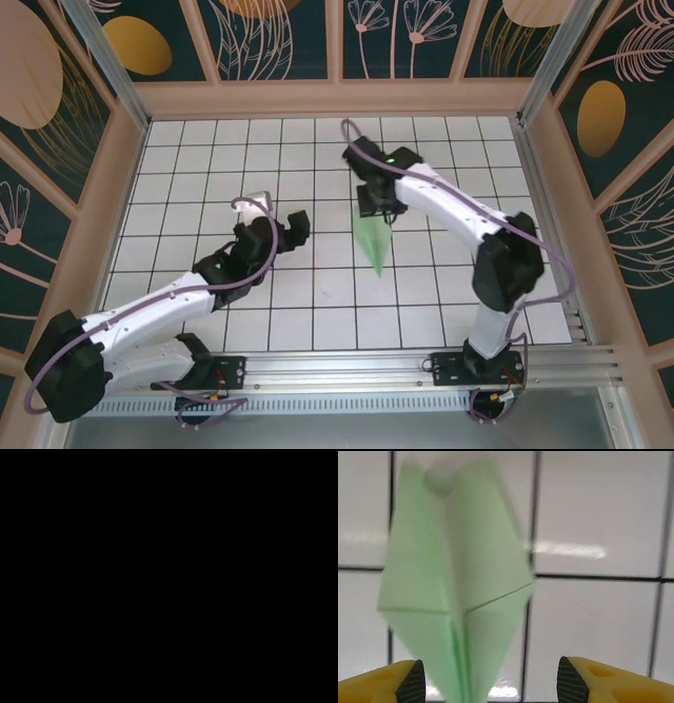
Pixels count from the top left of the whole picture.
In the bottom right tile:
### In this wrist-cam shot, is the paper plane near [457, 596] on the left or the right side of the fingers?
left

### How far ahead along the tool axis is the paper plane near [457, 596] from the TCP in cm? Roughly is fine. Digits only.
12

